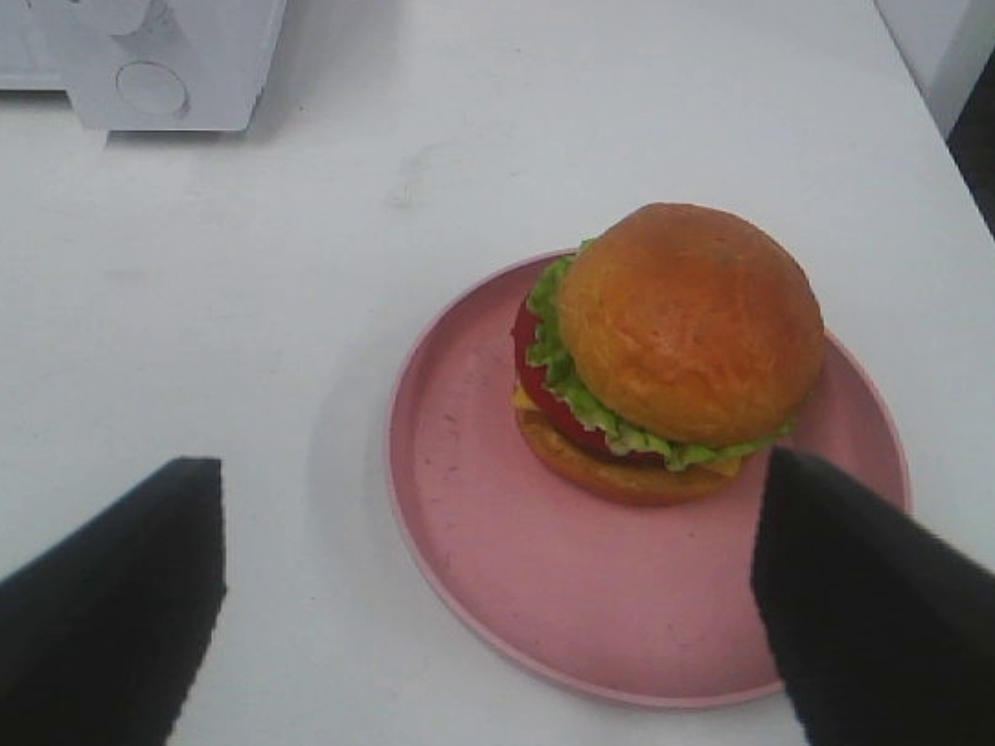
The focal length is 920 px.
in the cam frame, jaws up or down toward the round pink plate at (x=639, y=583)
=> Nudge it down.
The round pink plate at (x=639, y=583), left or right of the fingertips, and how much? (Unit: m)
=> That's 0.062 m right.
how far sideways is the tall burger at (x=675, y=351) from the tool tip
(Unit: m)
=> Probably 0.069 m right.
Estimate the camera's range to the tall burger at (x=675, y=351). (Unit: m)
=> It's about 0.322 m away.
